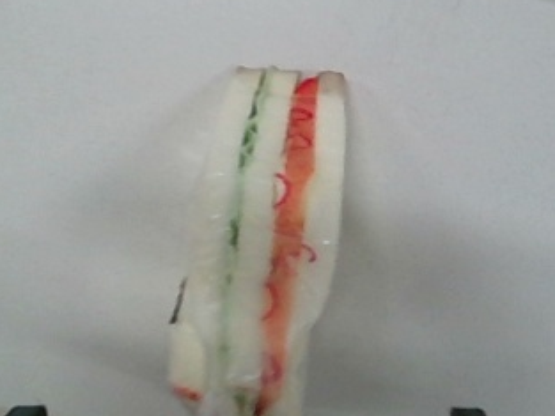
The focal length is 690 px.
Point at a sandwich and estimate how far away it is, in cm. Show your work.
Position in the image: (263, 261)
Edges: (192, 241), (334, 269)
Apparent size = sqrt((334 - 192)^2 + (269 - 241)^2) = 145 px
True size: about 5.0 cm
Distance = focal length * true size / apparent size = 690 * 5.0 / 145 = 23.8 cm
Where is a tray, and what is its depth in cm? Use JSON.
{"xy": [2, 103], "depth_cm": 28.7}
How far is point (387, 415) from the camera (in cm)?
32.3
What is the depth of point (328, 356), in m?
0.316
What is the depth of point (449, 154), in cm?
29.9
